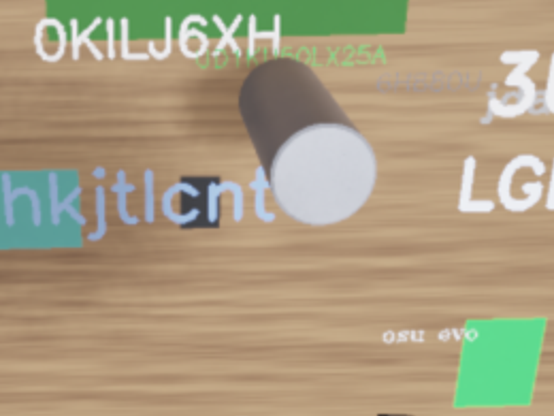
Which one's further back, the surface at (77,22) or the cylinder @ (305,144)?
surface at (77,22)

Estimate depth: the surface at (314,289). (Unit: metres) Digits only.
0.338

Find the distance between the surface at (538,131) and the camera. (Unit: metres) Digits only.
0.329

